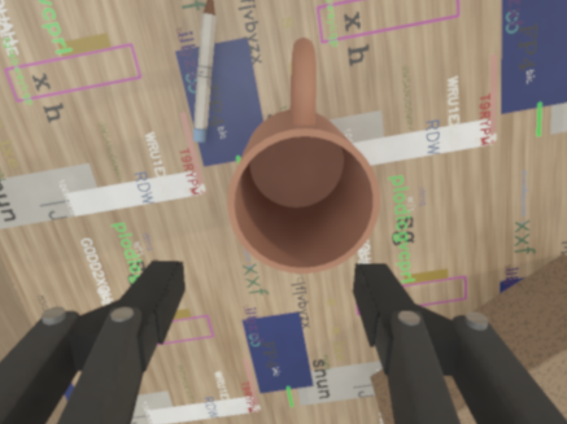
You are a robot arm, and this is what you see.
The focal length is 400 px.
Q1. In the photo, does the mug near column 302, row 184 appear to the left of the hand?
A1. no

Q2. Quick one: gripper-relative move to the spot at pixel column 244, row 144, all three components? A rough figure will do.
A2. Seen from the gripper's frame, the fingertips reach the spot at pixel column 244, row 144 by moving 2 cm to the left, 1 cm up and 15 cm forward.

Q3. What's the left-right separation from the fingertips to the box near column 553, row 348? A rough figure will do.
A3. Centering the tool tip on the box near column 553, row 348 calls for a sideways translation of 16 cm to the right.

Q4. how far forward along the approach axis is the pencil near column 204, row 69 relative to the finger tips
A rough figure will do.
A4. Only counting the approach direction, the pencil near column 204, row 69 is forward of the fingertip plane by 14 cm.

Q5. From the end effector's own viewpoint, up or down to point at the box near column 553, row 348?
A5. Seen from the hand camera, aiming at the box near column 553, row 348 calls for a shift down.

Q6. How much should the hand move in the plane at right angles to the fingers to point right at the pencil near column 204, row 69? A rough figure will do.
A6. Relative to where the gripper currently aims, the pencil near column 204, row 69 lies 4 cm to the left and 6 cm up.

